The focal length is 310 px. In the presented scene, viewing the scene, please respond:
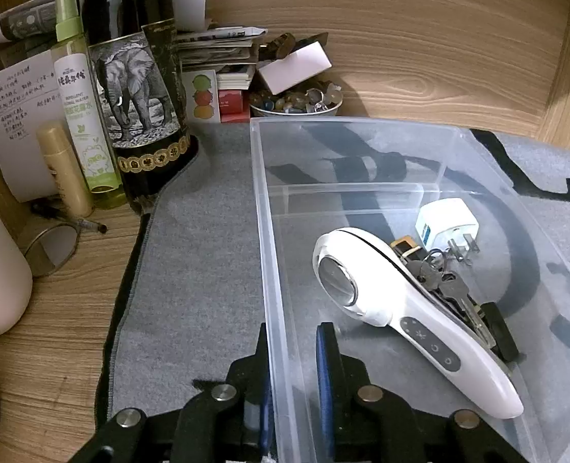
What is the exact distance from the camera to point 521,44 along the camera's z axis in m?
0.320

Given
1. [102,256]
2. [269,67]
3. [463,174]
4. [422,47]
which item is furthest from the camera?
[422,47]

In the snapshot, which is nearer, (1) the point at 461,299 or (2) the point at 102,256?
(1) the point at 461,299

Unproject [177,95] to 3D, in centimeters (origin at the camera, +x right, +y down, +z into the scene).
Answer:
(-8.3, -10.5, 21.4)

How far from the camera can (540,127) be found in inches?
16.27

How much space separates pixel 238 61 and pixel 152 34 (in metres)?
0.101

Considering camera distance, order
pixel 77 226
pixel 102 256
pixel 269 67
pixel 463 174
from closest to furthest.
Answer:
pixel 463 174, pixel 102 256, pixel 77 226, pixel 269 67

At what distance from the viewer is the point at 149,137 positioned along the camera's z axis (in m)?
0.212

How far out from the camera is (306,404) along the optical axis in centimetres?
14.1

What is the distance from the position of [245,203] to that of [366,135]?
0.351ft

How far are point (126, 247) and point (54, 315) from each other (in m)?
0.084

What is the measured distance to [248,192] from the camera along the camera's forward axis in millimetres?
256

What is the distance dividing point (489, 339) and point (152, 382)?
0.625 ft

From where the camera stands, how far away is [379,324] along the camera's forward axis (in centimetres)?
15.8

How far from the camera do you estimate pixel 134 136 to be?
20.6 cm

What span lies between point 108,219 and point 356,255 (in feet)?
0.761

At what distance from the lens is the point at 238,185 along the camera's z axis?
0.857 ft

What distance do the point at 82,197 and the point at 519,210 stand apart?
14.15 inches

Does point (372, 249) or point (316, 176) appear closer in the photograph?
point (372, 249)

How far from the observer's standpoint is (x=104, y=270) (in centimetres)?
22.0

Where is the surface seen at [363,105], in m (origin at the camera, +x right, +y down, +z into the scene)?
(0.107, -0.178, 0.405)

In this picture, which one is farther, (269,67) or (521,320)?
(269,67)

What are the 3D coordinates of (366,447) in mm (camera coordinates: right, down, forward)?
(19, 51, 60)
